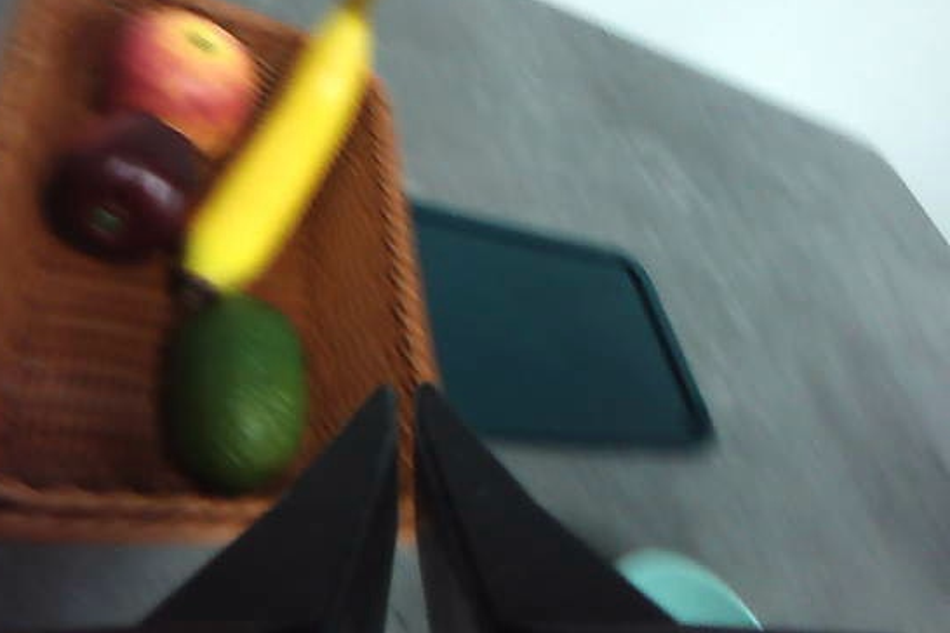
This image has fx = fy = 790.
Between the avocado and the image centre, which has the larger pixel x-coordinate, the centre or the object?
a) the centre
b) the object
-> a) the centre
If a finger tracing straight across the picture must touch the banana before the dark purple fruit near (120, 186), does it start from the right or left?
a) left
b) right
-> b) right
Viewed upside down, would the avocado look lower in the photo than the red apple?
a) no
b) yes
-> a) no
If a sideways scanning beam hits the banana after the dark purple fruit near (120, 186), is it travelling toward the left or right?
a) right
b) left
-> a) right
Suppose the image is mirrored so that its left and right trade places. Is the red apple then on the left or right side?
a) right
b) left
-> a) right
